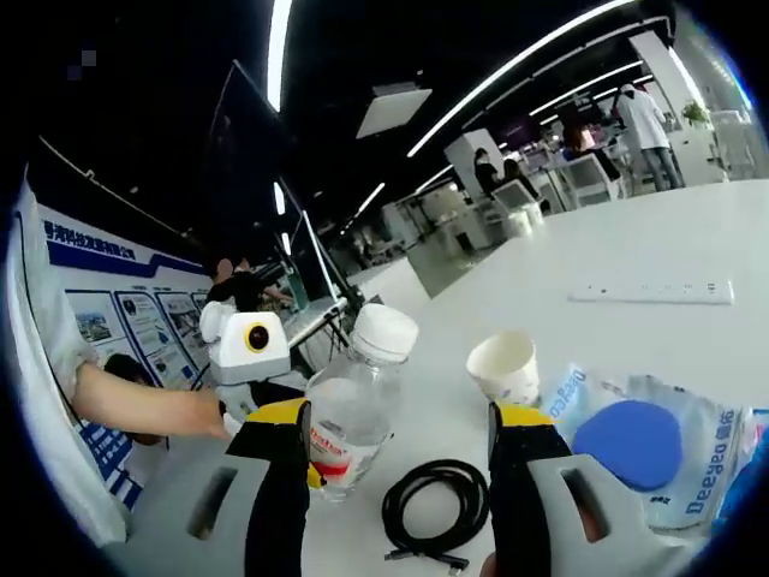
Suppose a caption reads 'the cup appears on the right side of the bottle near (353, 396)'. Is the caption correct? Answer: Yes
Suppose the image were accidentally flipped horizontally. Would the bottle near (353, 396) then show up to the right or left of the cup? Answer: Right
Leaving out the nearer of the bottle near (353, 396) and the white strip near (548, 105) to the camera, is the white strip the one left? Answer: Yes
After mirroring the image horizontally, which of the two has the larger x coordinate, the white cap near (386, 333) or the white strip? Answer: The white cap
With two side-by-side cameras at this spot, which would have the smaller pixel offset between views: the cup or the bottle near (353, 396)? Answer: The cup
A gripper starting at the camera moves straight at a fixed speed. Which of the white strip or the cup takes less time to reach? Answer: The cup
